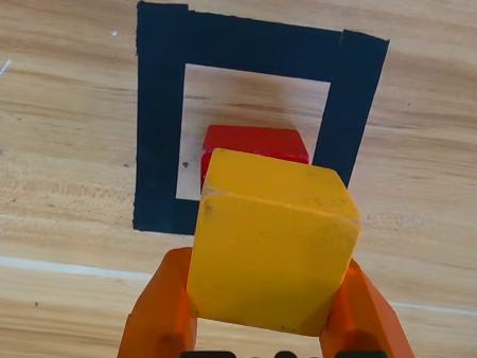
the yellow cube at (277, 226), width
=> Something like 4.2 centimeters.
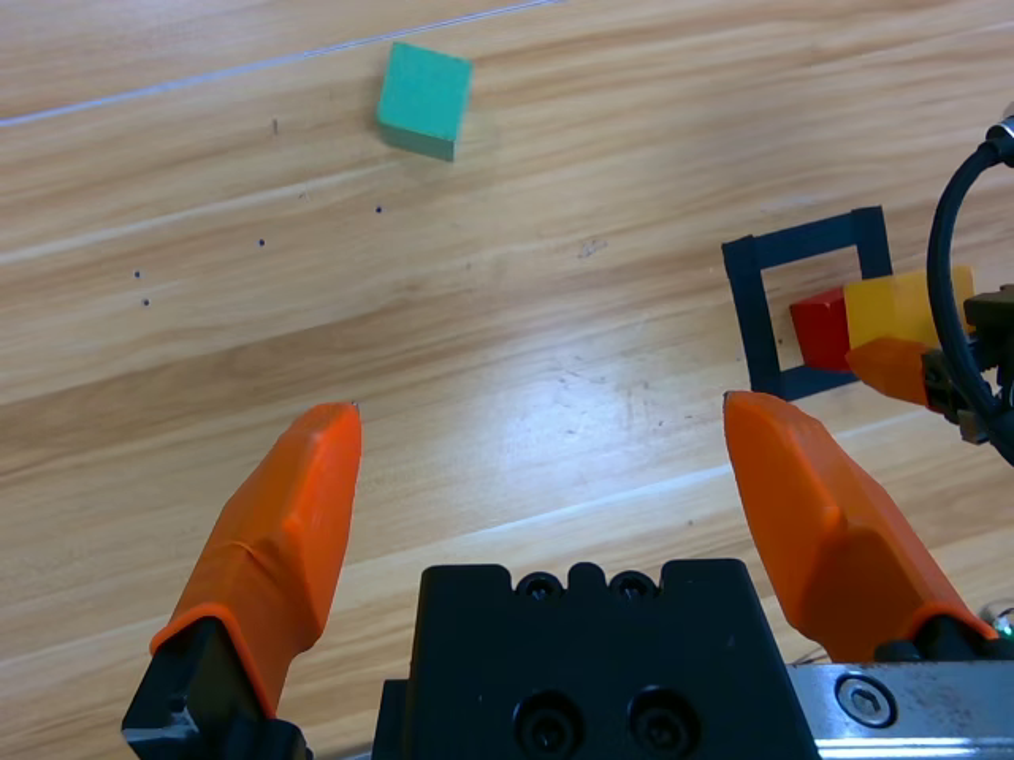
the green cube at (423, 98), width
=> Something like 4.1 centimeters.
